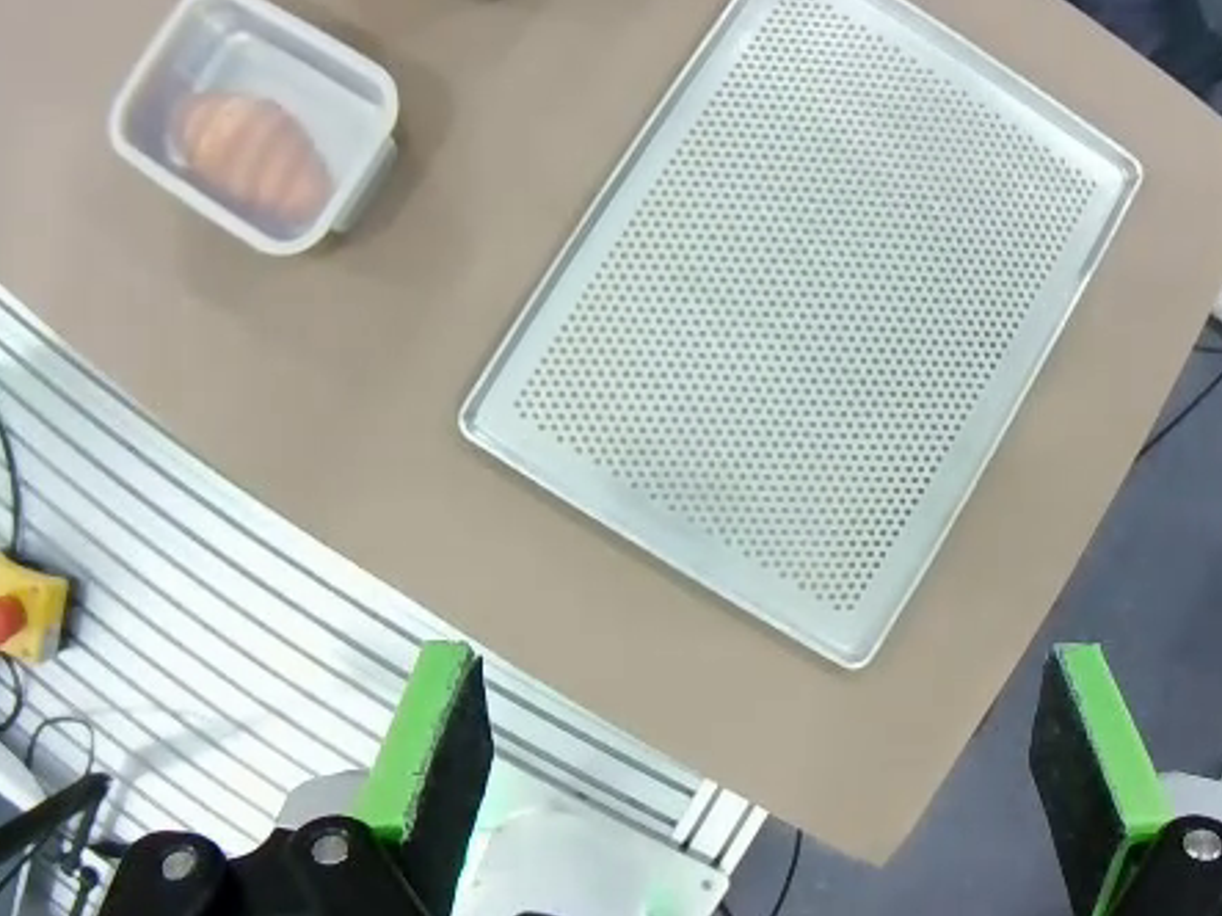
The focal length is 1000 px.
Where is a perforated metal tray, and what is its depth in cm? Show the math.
Pixel: (812, 288)
Endpoints: (653, 554), (967, 44)
Span in pixels = √((967 - 653)² + (554 - 44)²) = 599 px
Actual span ≈ 40.7 cm
Distance = focal length · actual span / span in pixels = 1000 · 40.7 / 599 = 67.9 cm
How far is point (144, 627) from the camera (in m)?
0.718
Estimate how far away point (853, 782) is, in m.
0.636
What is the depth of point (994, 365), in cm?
65.7
